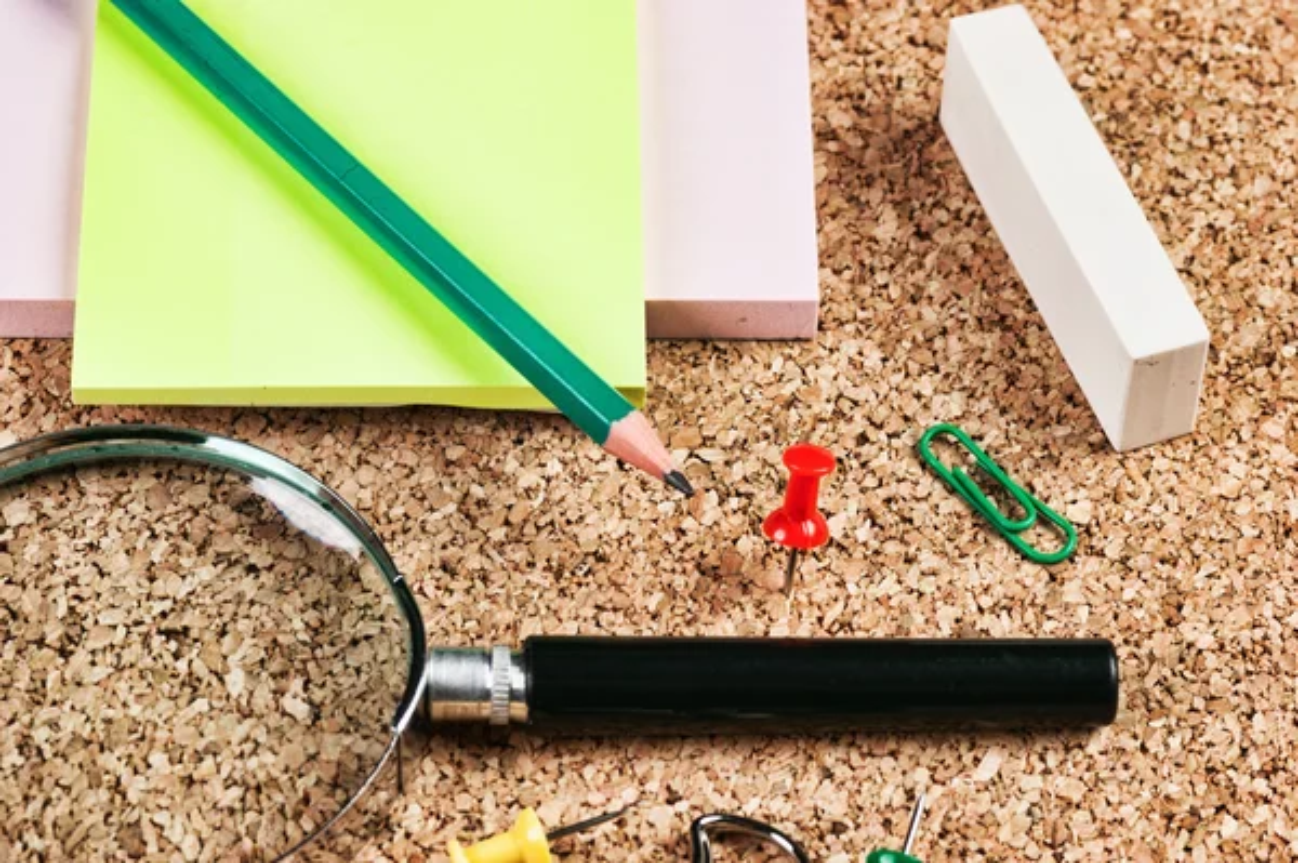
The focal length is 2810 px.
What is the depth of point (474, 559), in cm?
37.3
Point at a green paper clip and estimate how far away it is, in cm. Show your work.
Position in the image: (987, 505)
Edges: (924, 433), (1067, 556)
Span in the image = sqrt((1067 - 924)^2 + (556 - 433)^2) = 189 px
Actual span: about 2.6 cm
Distance = focal length * actual span / span in the image = 2810 * 2.6 / 189 = 38.7 cm
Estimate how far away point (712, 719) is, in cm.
35.6
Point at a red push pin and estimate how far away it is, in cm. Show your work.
Position in the image: (801, 505)
Edges: (786, 593), (812, 444)
Span in the image = sqrt((812 - 786)^2 + (593 - 444)^2) = 151 px
Actual span: about 2.0 cm
Distance = focal length * actual span / span in the image = 2810 * 2.0 / 151 = 37.2 cm
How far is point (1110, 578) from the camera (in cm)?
37.4
